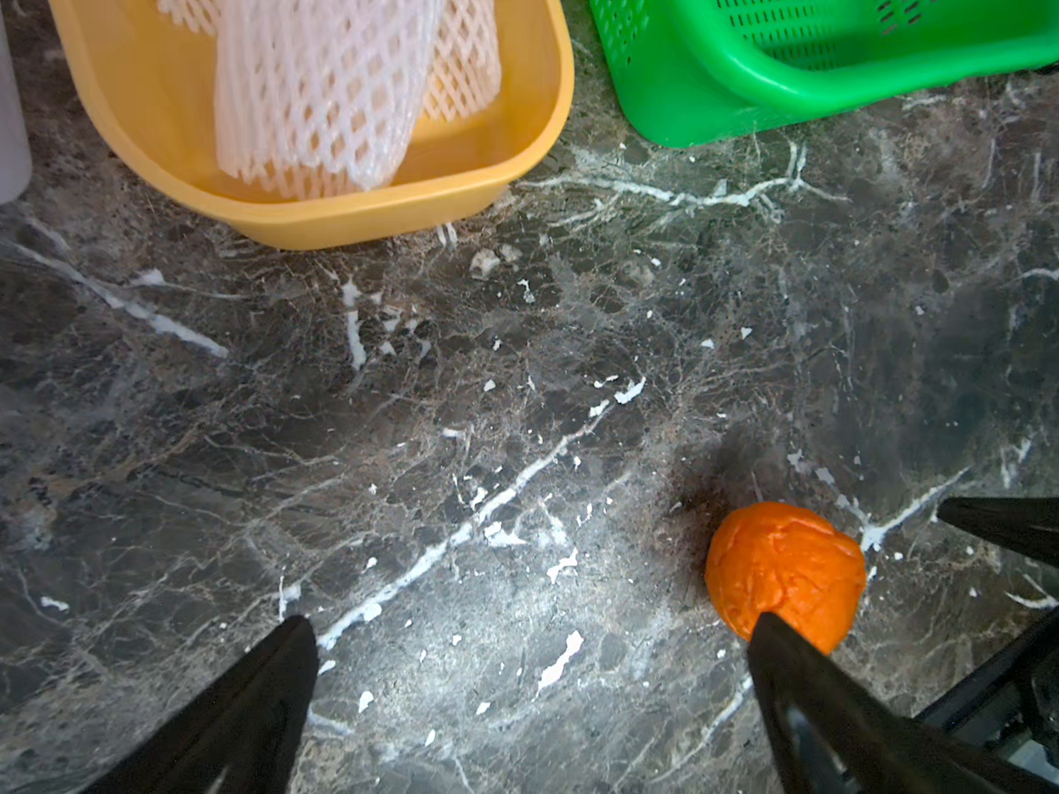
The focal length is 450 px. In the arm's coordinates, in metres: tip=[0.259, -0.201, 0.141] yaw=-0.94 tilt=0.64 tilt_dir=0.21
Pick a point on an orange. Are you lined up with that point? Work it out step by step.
Orange: pixel (783, 564)
Where the gripper would land if lowered straight down: (450, 525)
Error right in the picture ~ 0.140 m
Error up in the picture ~ -0.013 m
Picture right, in the arm's axes = (cos(yaw), sin(yaw)) = (cos(-0.94), sin(-0.94)) = (0.590, -0.808)
Picture up, in the arm's axes = (-sin(yaw), cos(yaw)) = (0.808, 0.590)
Move = error right * picture right + error up * picture up = 0.140 * (0.590, -0.808) + (-0.013) * (0.808, 0.590) = (0.072, -0.121) m
New position = tip + move = (0.259, -0.201) + (0.072, -0.121) = (0.331, -0.322) m
Length of the move = sqrt(0.072**2 + (-0.121)**2) = 0.141 m
Lined up (within 0.02 m)? 0.141 >= 0.02, so no
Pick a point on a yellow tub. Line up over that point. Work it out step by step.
Yellow tub: pixel (143, 67)
Where the gripper would land if lowered straight down: (450, 525)
Error right in the picture ~ -0.122 m
Error up in the picture ~ 0.168 m
Picture right, in the arm's axes = (cos(yaw), sin(yaw)) = (cos(-0.94), sin(-0.94)) = (0.590, -0.808)
Picture up, in the arm's axes = (-sin(yaw), cos(yaw)) = (0.808, 0.590)
Move = error right * picture right + error up * picture up = -0.122 * (0.590, -0.808) + 0.168 * (0.808, 0.590) = (0.064, 0.198) m
New position = tip + move = (0.259, -0.201) + (0.064, 0.198) = (0.323, -0.003) m
Length of the move = sqrt(0.064**2 + 0.198**2) = 0.208 m
Lined up already (within 0.02 m)? 0.208 >= 0.02, so no
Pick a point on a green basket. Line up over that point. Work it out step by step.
Green basket: pixel (717, 67)
Where the gripper would land if lowered straight down: (450, 525)
Error right in the picture ~ 0.080 m
Error up in the picture ~ 0.164 m
Picture right, in the arm's axes = (cos(yaw), sin(yaw)) = (cos(-0.94), sin(-0.94)) = (0.590, -0.808)
Picture up, in the arm's axes = (-sin(yaw), cos(yaw)) = (0.808, 0.590)
Move = error right * picture right + error up * picture up = 0.080 * (0.590, -0.808) + 0.164 * (0.808, 0.590) = (0.180, 0.032) m
New position = tip + move = (0.259, -0.201) + (0.180, 0.032) = (0.439, -0.169) m
Length of the move = sqrt(0.180**2 + 0.032**2) = 0.183 m
Lined up already (within 0.02 m)? 0.183 >= 0.02, so no
